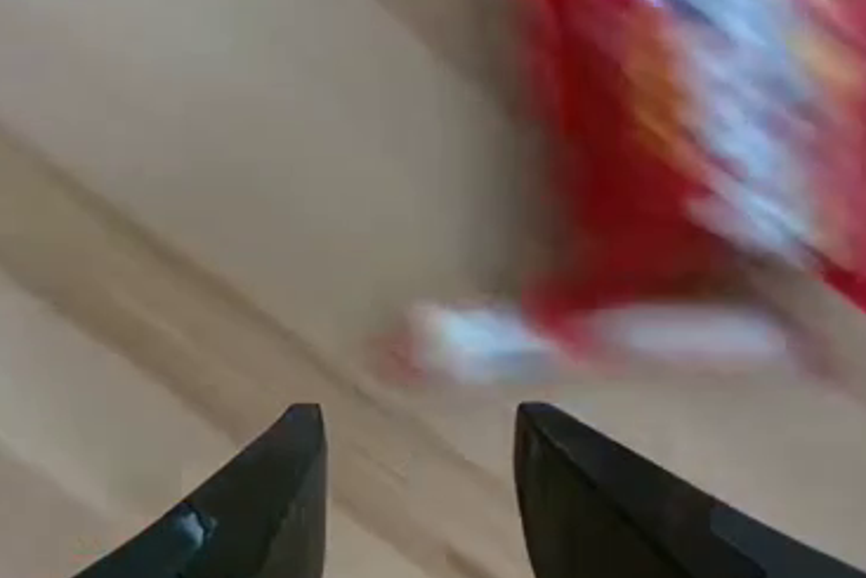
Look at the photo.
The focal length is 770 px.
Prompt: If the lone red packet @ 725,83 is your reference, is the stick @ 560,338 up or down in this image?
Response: down

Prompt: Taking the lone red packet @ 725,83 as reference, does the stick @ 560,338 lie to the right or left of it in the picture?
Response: left

